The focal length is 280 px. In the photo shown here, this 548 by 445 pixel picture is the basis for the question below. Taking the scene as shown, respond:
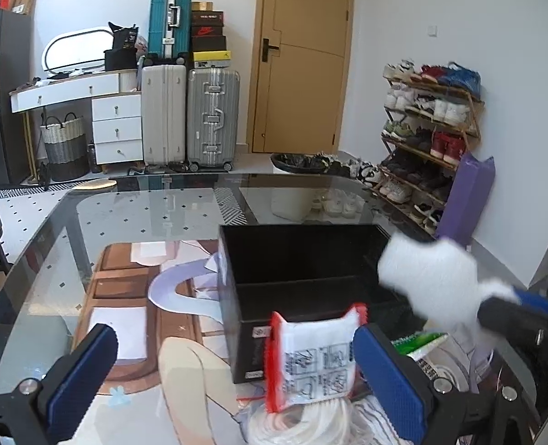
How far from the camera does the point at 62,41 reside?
1.357 meters

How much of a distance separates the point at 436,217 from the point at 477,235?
0.973 ft

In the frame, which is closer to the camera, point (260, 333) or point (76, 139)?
point (260, 333)

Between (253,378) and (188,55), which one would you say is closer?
(253,378)

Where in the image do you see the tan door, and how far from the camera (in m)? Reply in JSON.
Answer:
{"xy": [302, 50], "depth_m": 2.150}

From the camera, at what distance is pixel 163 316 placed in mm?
232

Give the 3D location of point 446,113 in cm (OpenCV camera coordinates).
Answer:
(95.3, -60.2, 123.7)

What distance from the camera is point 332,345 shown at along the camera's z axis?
0.144 metres

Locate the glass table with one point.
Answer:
(55, 251)

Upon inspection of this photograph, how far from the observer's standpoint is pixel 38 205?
124.5 centimetres

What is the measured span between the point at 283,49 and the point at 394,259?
2488 mm

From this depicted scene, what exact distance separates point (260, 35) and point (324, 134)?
1.118 m

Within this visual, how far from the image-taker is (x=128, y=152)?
5.566 ft

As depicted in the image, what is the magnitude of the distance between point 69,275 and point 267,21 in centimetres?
243.1

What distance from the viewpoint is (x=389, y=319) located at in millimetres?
198

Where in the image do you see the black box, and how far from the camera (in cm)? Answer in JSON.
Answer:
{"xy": [302, 269], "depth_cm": 29.5}

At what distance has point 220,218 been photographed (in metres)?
0.435

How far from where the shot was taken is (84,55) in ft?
4.888

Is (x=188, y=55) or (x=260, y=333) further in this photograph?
(x=188, y=55)

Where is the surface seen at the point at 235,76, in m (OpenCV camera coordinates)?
(-0.224, -0.968, 1.660)
